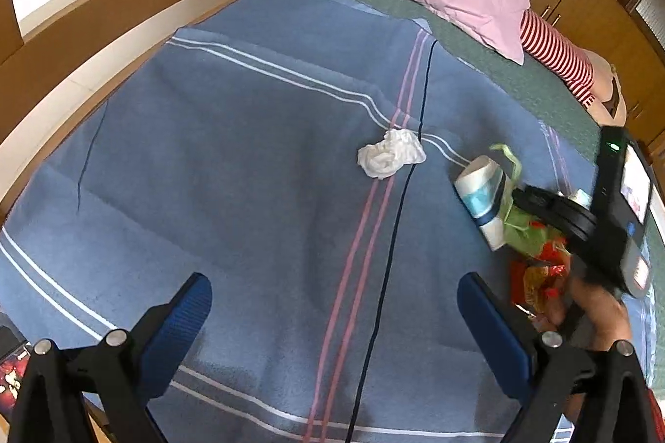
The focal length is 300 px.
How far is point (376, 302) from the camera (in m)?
0.23
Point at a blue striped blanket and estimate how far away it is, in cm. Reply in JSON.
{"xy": [227, 180], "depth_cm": 24.1}
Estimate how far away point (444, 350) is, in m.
0.22
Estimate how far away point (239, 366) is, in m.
0.17
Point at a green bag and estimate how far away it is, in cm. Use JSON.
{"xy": [525, 226], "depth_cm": 26.1}
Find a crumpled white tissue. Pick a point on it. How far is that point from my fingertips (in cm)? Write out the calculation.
Where the fingertips would meet: at (332, 269), depth ≈ 13.1 cm
Crumpled white tissue: at (391, 154), depth ≈ 26.8 cm
Ahead = object depth - fingertip depth = 26.8 - 13.1 = 13.7 cm
Right of the fingertips ≈ 5.3 cm
Down from the fingertips ≈ -6.8 cm
Straight-line distance = sqrt(ahead^2 + right^2 + down^2) = sqrt(13.7^2 + 5.3^2 + (-6.8)^2) = 16.2 cm
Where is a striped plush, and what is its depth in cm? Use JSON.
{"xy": [562, 59], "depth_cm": 75.2}
